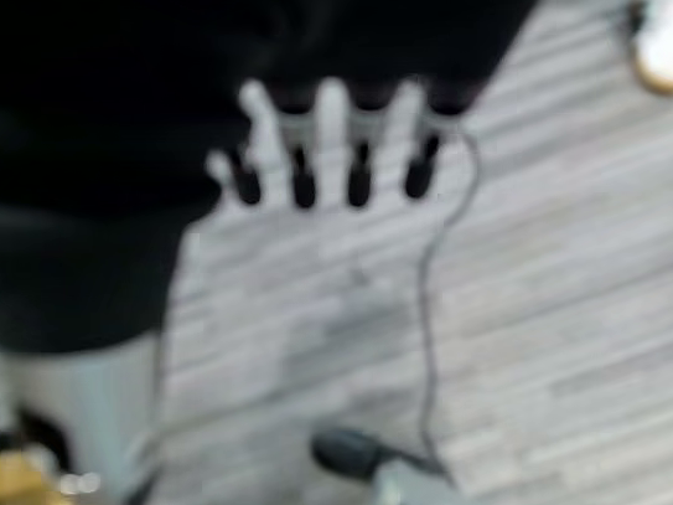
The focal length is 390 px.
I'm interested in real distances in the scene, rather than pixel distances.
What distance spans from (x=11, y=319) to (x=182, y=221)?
1.55 inches

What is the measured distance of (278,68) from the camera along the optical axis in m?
0.10

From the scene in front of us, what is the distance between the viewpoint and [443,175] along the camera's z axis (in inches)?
24.75

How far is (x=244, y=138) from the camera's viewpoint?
0.08 meters

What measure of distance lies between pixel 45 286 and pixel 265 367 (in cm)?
53.9

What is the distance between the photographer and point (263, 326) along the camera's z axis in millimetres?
605

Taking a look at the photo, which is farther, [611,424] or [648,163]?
[648,163]

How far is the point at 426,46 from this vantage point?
0.09m

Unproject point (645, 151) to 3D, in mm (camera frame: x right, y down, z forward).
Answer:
(452, -147, 579)

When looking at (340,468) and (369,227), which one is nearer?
(340,468)

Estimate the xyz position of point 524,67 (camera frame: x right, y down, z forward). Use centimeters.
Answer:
(30.8, -30.1, 65.7)

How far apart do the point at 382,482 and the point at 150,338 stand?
0.34m

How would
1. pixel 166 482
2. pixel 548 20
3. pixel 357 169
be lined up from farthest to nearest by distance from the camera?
pixel 548 20 → pixel 166 482 → pixel 357 169

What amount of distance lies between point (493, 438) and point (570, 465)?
0.306 feet

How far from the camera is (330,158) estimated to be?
2.222 ft

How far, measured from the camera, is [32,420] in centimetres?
10.1

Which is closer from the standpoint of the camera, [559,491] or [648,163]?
[559,491]

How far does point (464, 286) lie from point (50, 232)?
556mm

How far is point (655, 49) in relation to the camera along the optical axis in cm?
57.7

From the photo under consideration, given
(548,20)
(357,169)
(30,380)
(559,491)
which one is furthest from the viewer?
(548,20)

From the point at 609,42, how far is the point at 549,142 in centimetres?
20.0

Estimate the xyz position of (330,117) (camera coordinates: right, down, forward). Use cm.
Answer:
(-1.1, -23.7, 70.3)

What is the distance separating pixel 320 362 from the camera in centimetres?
57.3
